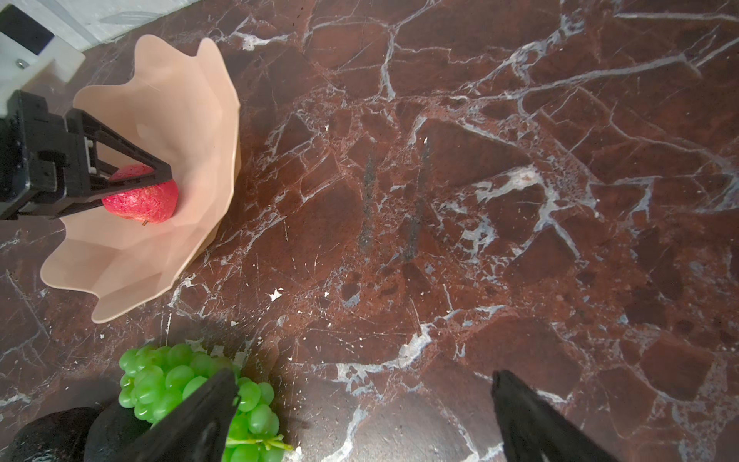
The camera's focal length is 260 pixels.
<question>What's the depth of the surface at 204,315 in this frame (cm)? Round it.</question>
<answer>26</answer>
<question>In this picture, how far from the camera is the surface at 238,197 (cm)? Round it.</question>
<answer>28</answer>
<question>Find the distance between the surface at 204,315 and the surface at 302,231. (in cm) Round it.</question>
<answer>13</answer>
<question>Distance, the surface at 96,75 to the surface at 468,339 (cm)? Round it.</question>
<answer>61</answer>
